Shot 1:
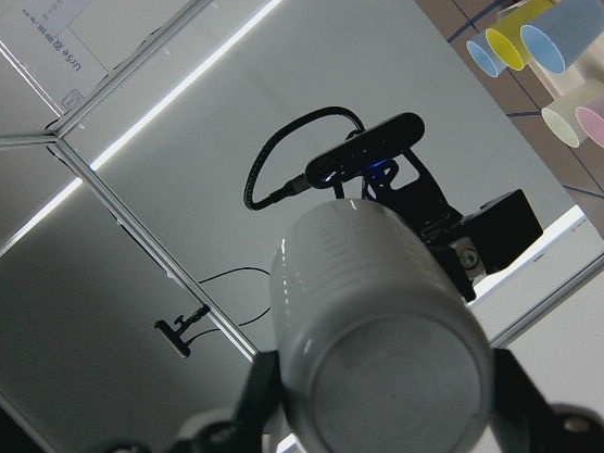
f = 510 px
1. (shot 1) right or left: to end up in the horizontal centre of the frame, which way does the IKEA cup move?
left
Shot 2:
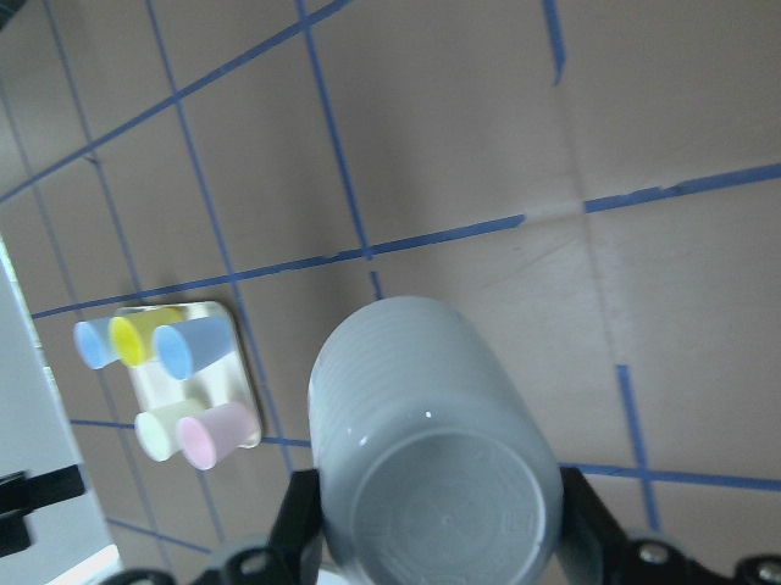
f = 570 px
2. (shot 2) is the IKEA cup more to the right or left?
left
